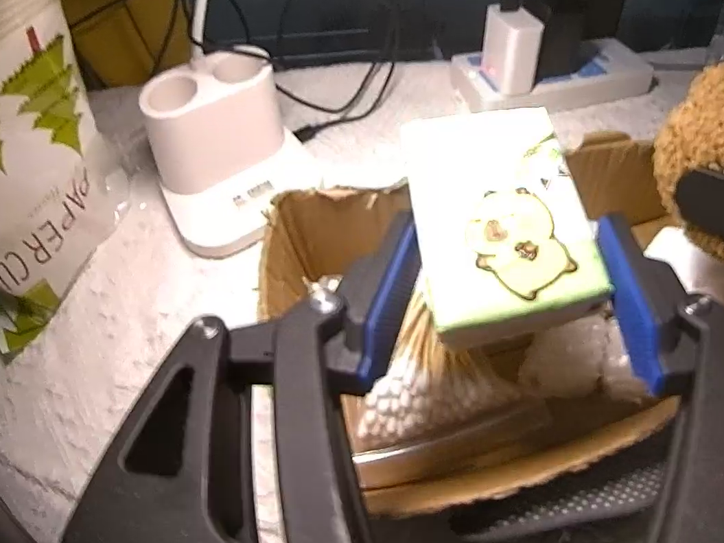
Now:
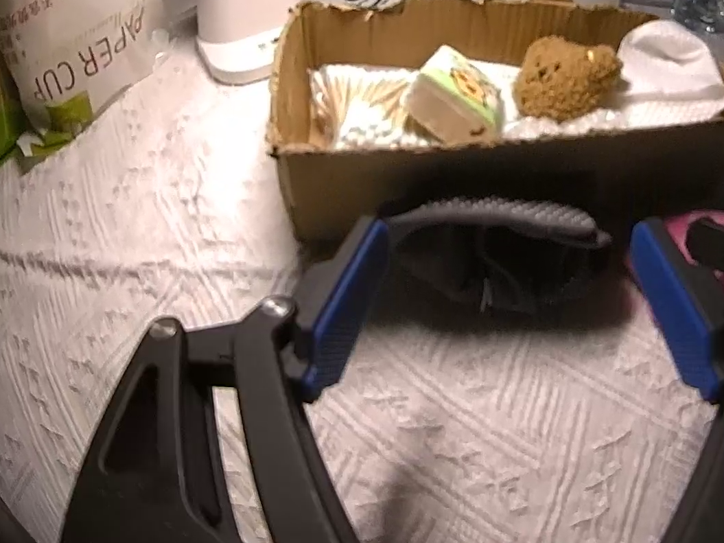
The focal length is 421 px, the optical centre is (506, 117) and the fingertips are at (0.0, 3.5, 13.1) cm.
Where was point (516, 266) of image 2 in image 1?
[599, 525]
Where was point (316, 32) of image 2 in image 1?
[304, 223]
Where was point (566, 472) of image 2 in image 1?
out of view
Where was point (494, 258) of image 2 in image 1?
[576, 527]
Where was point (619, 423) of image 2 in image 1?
out of view
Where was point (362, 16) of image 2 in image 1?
[362, 201]
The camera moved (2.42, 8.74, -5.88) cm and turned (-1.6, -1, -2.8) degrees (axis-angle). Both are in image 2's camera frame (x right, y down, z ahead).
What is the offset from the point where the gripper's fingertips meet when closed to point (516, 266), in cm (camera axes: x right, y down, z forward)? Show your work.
In image 1: (599, 525)
Lens distortion: too large to triangulate
Estimated depth ≈ 16.1 cm
Right of the camera ≈ 0.4 cm
Down from the camera ≈ 6.0 cm
Offset = (right, down, depth) - fingertips = (0.4, 6.0, 16.1) - (0.0, 3.5, 13.1) = (0.4, 2.5, 3.0) cm
Between the fingers? no
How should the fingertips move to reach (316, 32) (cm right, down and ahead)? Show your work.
In image 1: (304, 223)
Lens distortion: too large to triangulate
Estimated depth ≈ 22.4 cm
Right of the camera ≈ -11.1 cm
Down from the camera ≈ -4.9 cm
Offset = (right, down, depth) - fingertips = (-11.1, -4.9, 22.4) - (0.0, 3.5, 13.1) = (-11.1, -8.4, 9.3) cm
Between the fingers? no
